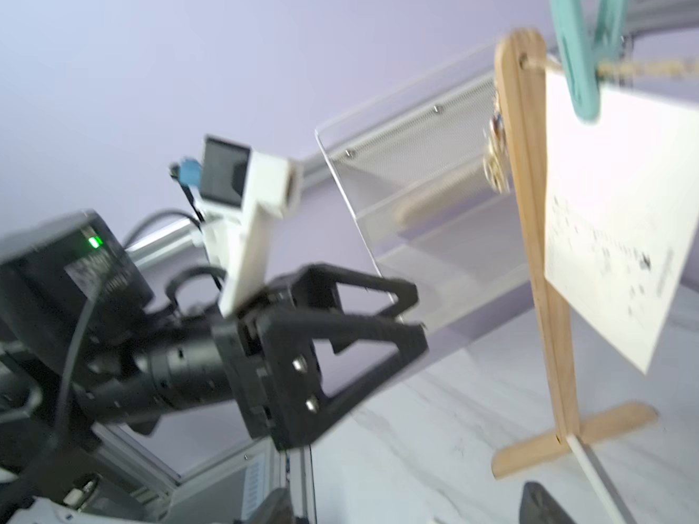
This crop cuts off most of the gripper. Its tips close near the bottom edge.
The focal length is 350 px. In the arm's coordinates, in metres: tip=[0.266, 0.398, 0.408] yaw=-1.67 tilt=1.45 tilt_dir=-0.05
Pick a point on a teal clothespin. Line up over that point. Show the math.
Teal clothespin: pixel (582, 56)
Going straight down, the gripper lands: below the image
Gap right in the image: about 0.102 m
Gap up in the image: about 0.133 m
Image right, in the arm's axes = (cos(yaw), sin(yaw)) = (cos(-1.67), sin(-1.67)) = (-0.099, -0.995)
Image up, in the arm's axes = (-sin(yaw), cos(yaw)) = (0.995, -0.099)
Move = gap right * image right + gap up * image up = 0.102 * (-0.099, -0.995) + 0.133 * (0.995, -0.099) = (0.122, -0.115) m
Goal = tip + move = (0.266, 0.398) + (0.122, -0.115) = (0.388, 0.283) m
Distance to move = sqrt(0.122^2 + (-0.115)^2) = 0.168 m
Lined up before moving (within 0.02 m)? 0.168 >= 0.02, so no
